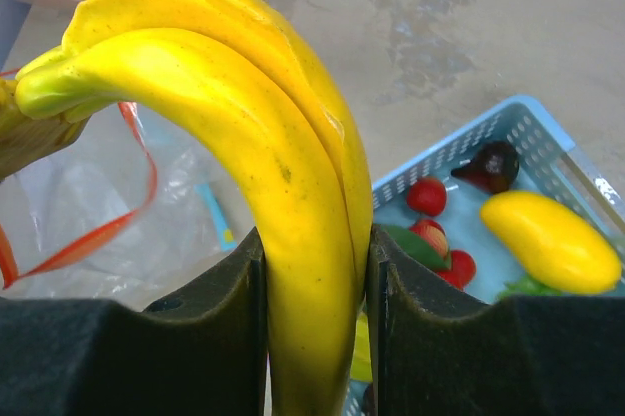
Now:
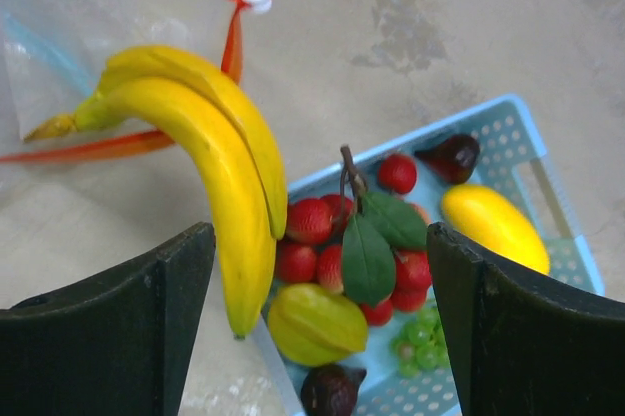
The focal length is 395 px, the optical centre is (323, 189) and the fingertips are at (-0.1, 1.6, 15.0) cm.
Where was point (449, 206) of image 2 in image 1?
[488, 218]
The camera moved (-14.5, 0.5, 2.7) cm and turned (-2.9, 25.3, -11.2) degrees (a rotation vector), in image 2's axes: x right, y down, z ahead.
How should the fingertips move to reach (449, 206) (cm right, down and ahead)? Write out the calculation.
Same point in image 1: (488, 218)
Lens distortion: small
Without the rotation = (488, 218) rotated by (2.9, -25.3, 11.2) degrees = (300, 209)
Disparity in x = 300 - 449 = -149 px
Pixels from centre = 300 - 323 = -23 px
Depth = (focal length * move right - pixels from centre * move ahead) / disparity = (395 * (-14.5) - (-23) * 2.7) / (-149) = (-5727.5 - (-62.1)) / (-149) = -5665.4 / (-149) = 38.0 cm
Right of the camera = (x - centre x) * depth / focal length = (449 - 323) * 38.0 / 395 = 12.1 cm
Down from the camera = (y - centre y) * depth / focal length = (206 - 189) * 38.0 / 395 = 1.6 cm
Offset = (right, down, depth) - fingertips = (12.1, 1.6, 38.0) - (-0.1, 1.6, 15.0) = (12.2, 0.0, 23.0) cm
If I closed now, would that point be between the fingertips? no
